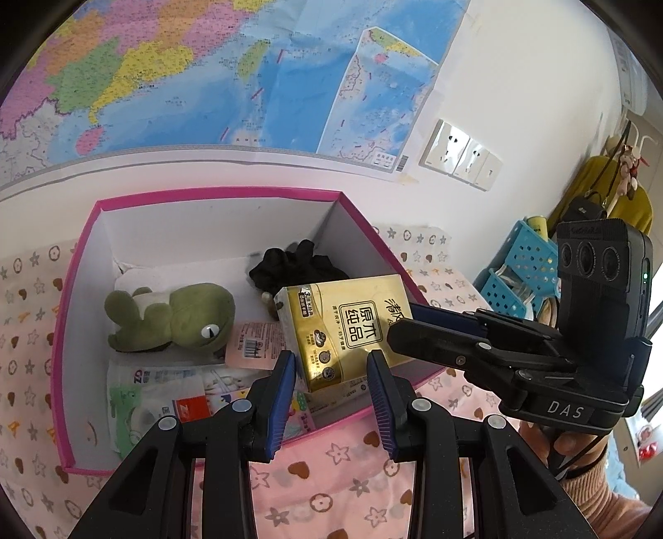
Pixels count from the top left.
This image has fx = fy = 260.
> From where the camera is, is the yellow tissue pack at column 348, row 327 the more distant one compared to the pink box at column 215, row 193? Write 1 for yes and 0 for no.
0
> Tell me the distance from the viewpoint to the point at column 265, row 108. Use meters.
Approx. 0.213 meters.
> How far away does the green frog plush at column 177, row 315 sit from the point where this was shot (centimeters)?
Approx. 18.4 centimeters.
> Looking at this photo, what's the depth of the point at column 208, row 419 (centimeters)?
Approx. 7.2 centimeters.
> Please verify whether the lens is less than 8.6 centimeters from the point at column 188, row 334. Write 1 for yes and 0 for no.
0
